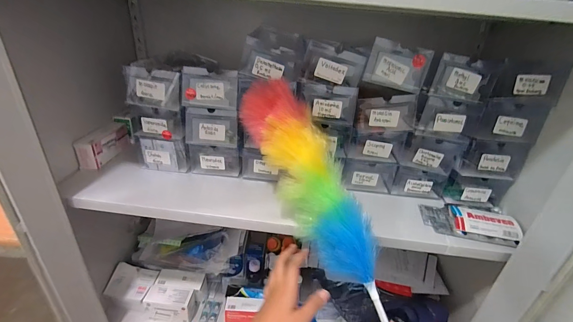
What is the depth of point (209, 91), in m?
0.479
